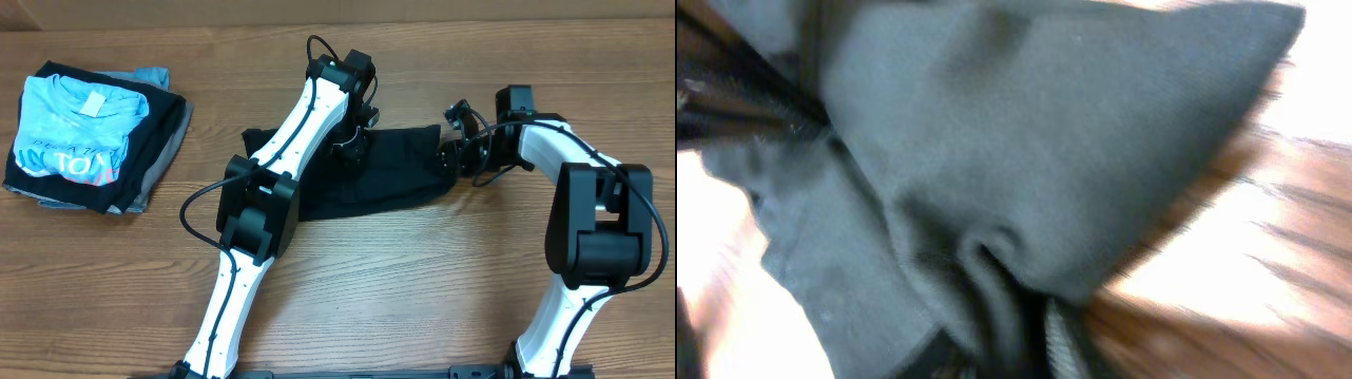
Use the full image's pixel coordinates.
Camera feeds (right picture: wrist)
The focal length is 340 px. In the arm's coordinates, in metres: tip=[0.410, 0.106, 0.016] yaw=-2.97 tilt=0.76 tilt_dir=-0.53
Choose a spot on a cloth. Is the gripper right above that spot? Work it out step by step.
Cloth: pixel (1025, 138)
Going straight down, the gripper lands at: (1014, 312)
Gap right in the picture ~ -0.004 m
Gap up in the picture ~ 0.051 m
Picture right, in the arm's axes = (cos(yaw), sin(yaw)) = (cos(-2.97), sin(-2.97)) = (-0.985, -0.171)
Picture up, in the arm's axes = (-sin(yaw), cos(yaw)) = (0.171, -0.985)
Move = gap right * picture right + gap up * picture up = -0.004 * (-0.985, -0.171) + 0.051 * (0.171, -0.985) = (0.013, -0.050) m
Target = tip + move = (0.410, 0.106) + (0.013, -0.050) = (0.423, 0.056) m
Distance to move = sqrt(0.013**2 + (-0.050)**2) = 0.052 m
Lined up (within 0.02 m)? 0.052 >= 0.02, so no
